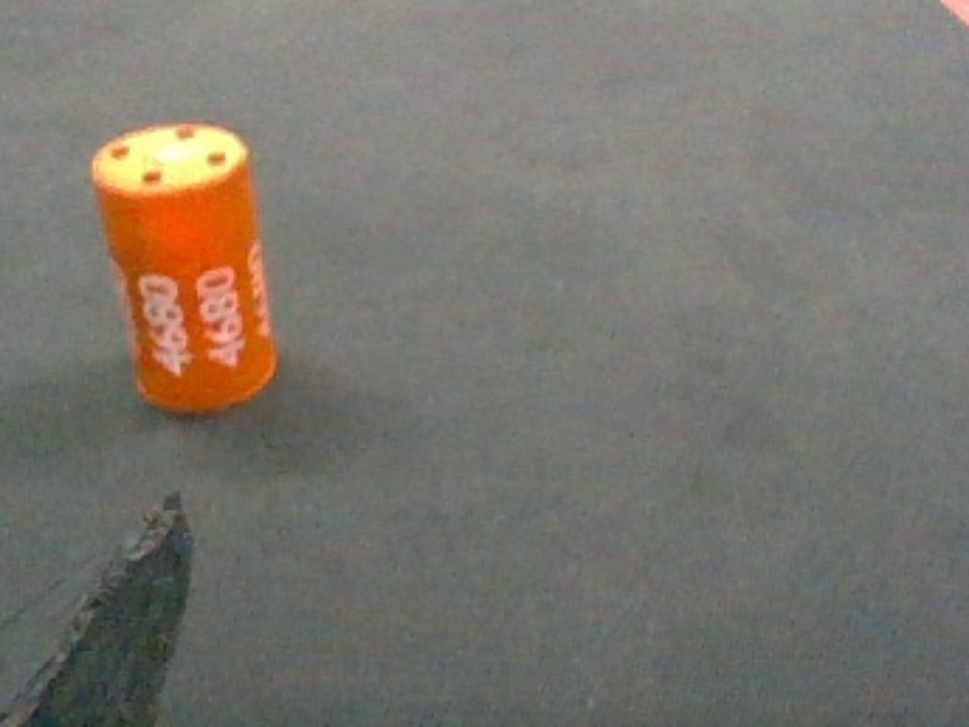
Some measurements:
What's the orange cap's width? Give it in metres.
About 0.043 m

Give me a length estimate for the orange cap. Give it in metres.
About 0.092 m

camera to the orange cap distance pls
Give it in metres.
About 0.333 m

